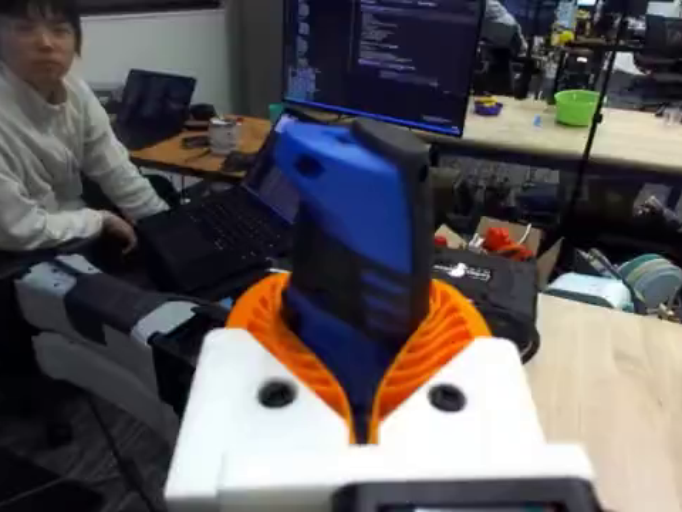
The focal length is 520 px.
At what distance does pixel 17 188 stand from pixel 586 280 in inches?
49.87

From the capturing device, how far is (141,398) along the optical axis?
44.7cm

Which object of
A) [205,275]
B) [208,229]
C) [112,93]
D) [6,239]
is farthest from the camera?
[112,93]

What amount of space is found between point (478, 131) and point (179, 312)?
75.24 inches

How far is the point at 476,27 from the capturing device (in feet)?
4.27

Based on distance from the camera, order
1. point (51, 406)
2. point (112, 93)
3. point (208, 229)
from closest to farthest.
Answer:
point (208, 229)
point (51, 406)
point (112, 93)

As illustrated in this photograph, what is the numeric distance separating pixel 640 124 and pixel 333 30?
166.5 cm

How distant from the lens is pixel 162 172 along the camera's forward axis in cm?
172.9

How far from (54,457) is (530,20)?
4646 millimetres

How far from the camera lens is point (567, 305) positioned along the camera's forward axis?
836mm

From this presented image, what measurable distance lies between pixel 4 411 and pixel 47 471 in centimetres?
32.6

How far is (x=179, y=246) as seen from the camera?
99.3 cm

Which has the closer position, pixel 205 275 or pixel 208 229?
pixel 205 275

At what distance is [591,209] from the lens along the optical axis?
7.564ft

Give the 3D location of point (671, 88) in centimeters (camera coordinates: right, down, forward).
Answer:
(360.3, -182.4, 561.1)

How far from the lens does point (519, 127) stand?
2213 millimetres

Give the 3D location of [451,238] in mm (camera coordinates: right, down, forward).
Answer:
(245, -40, 1154)

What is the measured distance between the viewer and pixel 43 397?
1.65 m

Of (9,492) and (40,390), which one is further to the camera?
(40,390)

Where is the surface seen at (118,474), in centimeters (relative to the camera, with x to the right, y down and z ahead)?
(-61.6, 60.5, 145.3)

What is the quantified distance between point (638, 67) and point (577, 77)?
4.16 m

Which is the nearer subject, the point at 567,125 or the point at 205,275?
the point at 205,275

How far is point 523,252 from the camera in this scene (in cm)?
113.4
